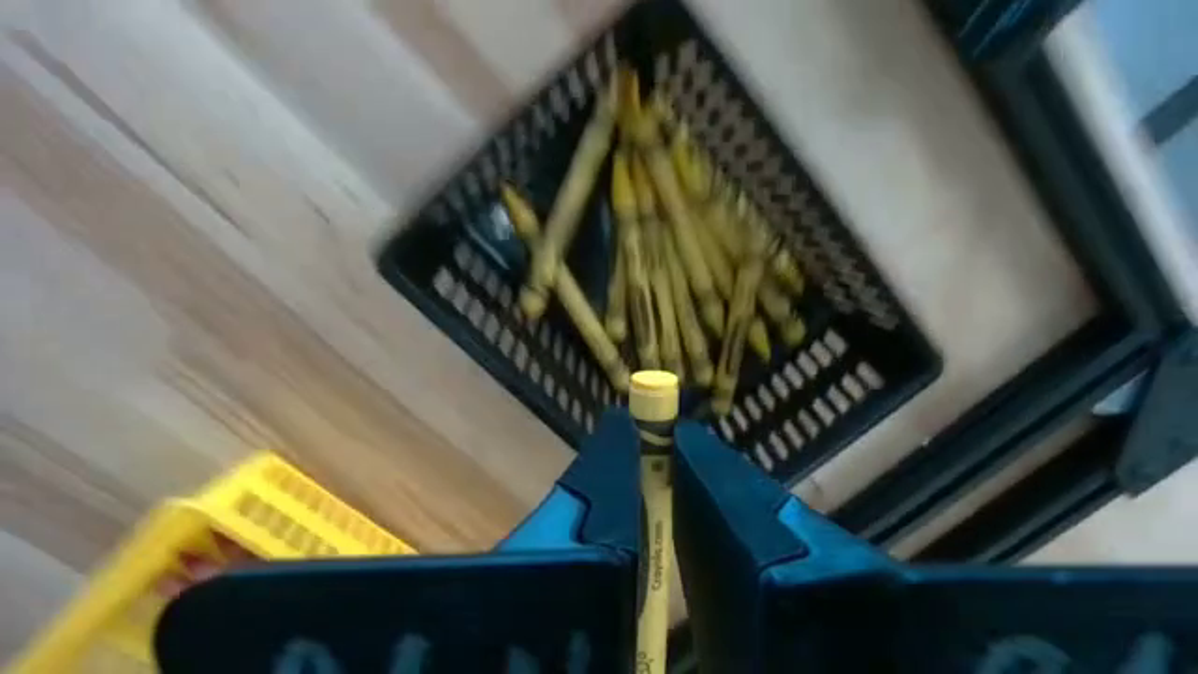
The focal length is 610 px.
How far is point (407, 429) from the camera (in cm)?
25.5
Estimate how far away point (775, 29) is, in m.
0.209
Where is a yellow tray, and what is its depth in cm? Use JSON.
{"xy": [264, 508], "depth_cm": 22.2}
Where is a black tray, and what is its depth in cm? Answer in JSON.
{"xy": [830, 384], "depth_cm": 23.0}
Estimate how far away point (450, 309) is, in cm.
18.5
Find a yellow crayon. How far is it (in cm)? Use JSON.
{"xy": [596, 133], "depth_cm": 20.2}
